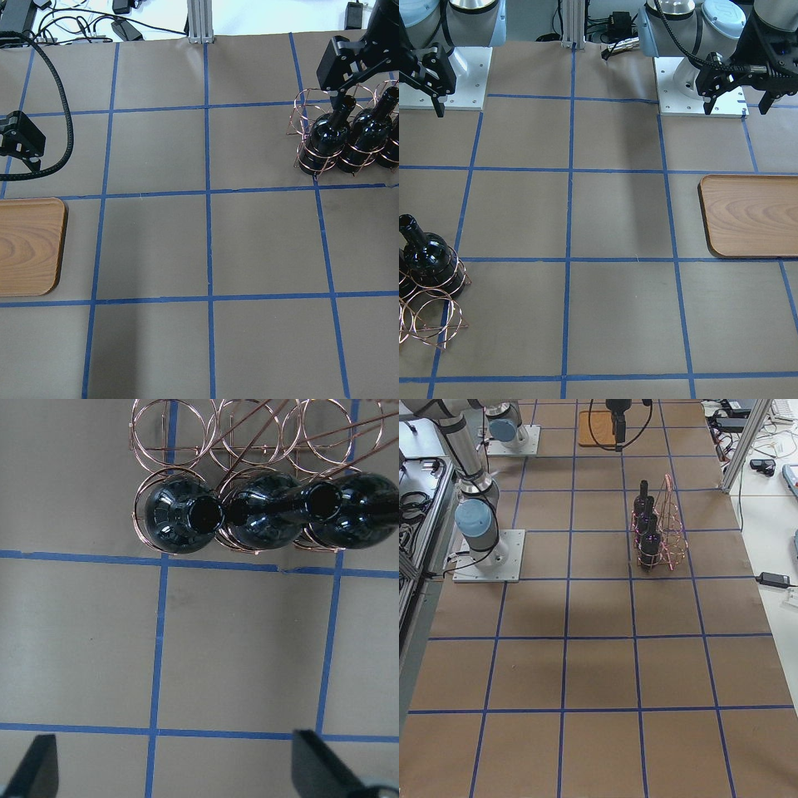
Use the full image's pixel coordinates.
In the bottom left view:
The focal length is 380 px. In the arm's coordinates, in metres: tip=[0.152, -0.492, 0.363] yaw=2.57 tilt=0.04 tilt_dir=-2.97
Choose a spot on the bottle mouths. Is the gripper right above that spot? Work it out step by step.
Bottle mouths: at (203, 513)
Where the gripper would land: (146, 622)
Error right in the picture ≈ 0.032 m
Error up in the picture ≈ 0.107 m
Picture right, in the arm's axes = (cos(yaw), sin(yaw)) = (cos(2.57), sin(2.57)) = (-0.841, 0.541)
Picture up, in the arm's axes = (-sin(yaw), cos(yaw)) = (-0.541, -0.841)
Move = error right × picture right + error up × picture up = 0.032 × (-0.841, 0.541) + 0.107 × (-0.541, -0.841) = (-0.085, -0.073) m
Target = tip + move = (0.152, -0.492) + (-0.085, -0.073) = (0.067, -0.565) m
Length of the move = √((-0.085)² + (-0.073)²) = 0.112 m
Lined up (within 0.02 m)? 0.112 ≥ 0.02, so no
